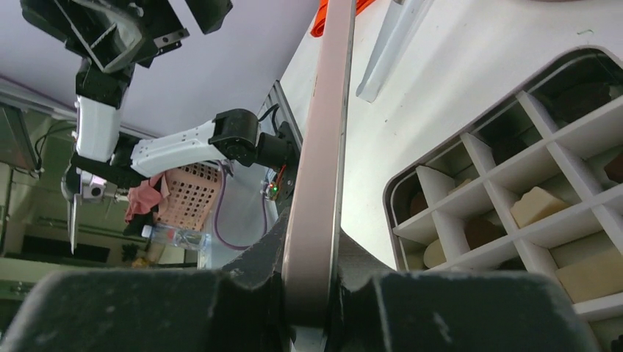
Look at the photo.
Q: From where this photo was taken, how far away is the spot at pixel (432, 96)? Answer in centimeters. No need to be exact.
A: 35 cm
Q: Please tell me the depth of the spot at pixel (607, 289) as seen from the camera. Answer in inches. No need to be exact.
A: 7 in
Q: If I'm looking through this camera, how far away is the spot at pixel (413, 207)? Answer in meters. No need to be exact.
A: 0.30 m
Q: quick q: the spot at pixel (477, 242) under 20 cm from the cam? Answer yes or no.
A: no
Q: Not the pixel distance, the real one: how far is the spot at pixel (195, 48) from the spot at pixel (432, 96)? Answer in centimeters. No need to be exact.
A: 62 cm
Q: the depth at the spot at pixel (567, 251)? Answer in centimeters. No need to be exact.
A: 20 cm
